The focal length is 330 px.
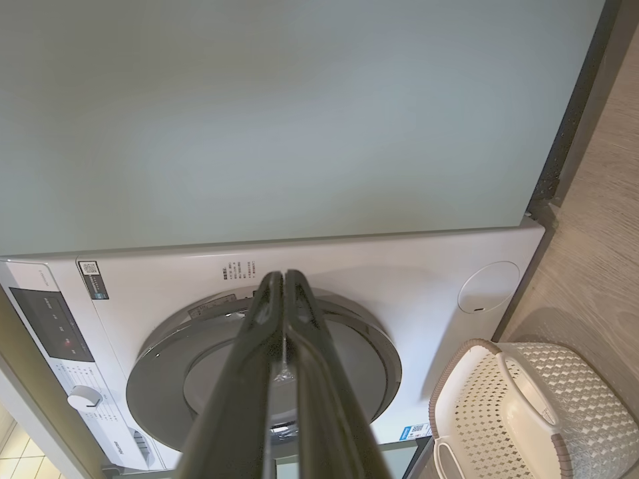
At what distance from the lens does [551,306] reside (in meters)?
0.551

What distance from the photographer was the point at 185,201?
376 millimetres

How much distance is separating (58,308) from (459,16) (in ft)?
2.006

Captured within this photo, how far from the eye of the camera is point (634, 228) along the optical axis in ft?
1.407

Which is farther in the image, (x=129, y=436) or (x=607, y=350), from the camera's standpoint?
(x=129, y=436)

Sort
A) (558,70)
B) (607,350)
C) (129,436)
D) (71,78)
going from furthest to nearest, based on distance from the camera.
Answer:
1. (129,436)
2. (607,350)
3. (558,70)
4. (71,78)

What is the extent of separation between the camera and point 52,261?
0.377 m

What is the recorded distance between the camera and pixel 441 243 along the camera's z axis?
490 mm

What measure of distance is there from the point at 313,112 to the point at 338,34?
0.078m

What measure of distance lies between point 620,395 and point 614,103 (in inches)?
15.09

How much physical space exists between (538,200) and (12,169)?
70.0 cm

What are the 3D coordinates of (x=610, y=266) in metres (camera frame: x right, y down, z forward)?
(0.386, 0.036, 0.460)

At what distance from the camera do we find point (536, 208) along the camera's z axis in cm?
53.4

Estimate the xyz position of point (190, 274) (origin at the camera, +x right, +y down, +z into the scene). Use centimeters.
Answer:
(-17.5, 4.7, 42.8)

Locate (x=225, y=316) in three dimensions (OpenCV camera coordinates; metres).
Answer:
(-0.126, 0.102, 0.425)

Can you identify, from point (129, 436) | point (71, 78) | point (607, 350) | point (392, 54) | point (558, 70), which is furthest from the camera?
point (129, 436)

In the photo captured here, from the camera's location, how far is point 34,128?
0.974ft

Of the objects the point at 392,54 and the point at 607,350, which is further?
the point at 607,350

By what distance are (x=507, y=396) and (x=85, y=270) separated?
2.404 feet

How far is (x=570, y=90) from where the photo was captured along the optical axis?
410 mm

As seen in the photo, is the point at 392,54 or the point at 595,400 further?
the point at 595,400

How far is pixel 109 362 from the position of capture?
1.608 feet

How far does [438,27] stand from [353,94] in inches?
4.19
